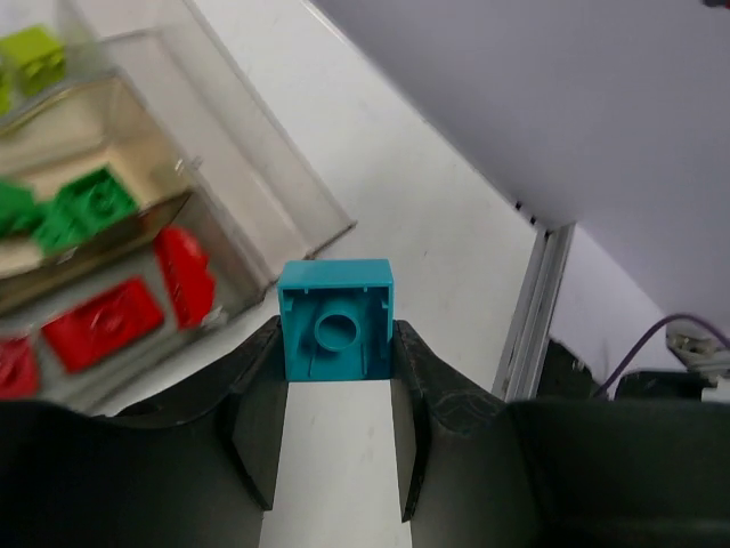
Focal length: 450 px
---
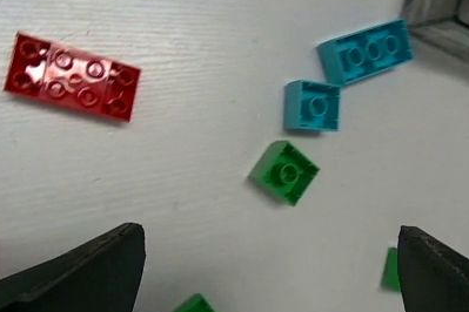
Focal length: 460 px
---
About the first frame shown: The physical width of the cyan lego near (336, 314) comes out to 32 millimeters.
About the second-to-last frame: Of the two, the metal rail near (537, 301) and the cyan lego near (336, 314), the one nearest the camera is the cyan lego.
